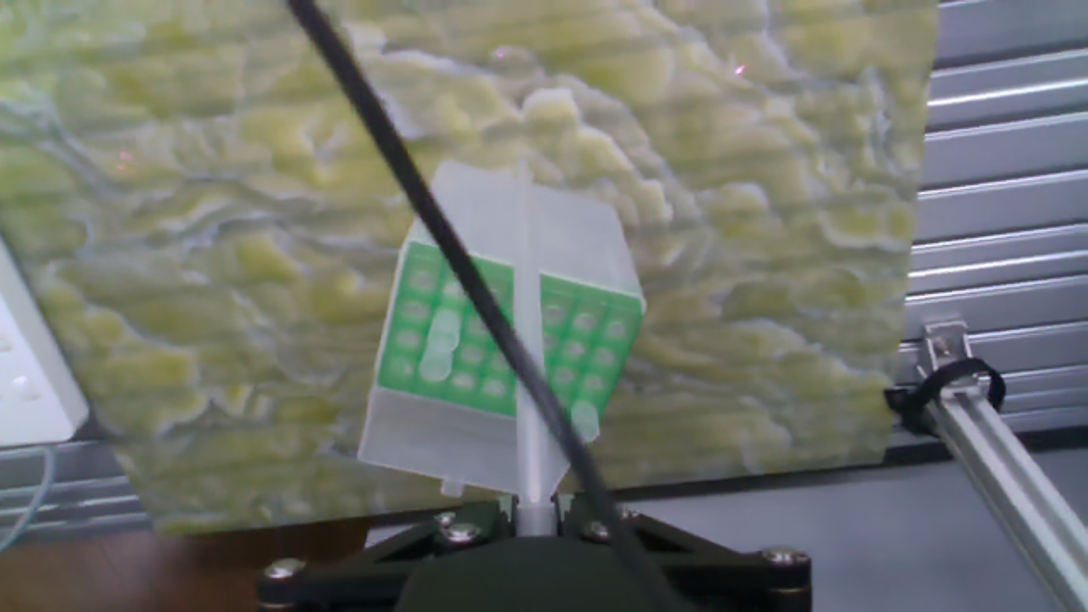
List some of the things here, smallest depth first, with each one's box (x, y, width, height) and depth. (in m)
1. green white tube rack: [359, 162, 285, 340]; 0.406 m
2. silver aluminum profile bar: [920, 321, 168, 291]; 0.434 m
3. white power strip: [0, 240, 88, 207]; 0.523 m

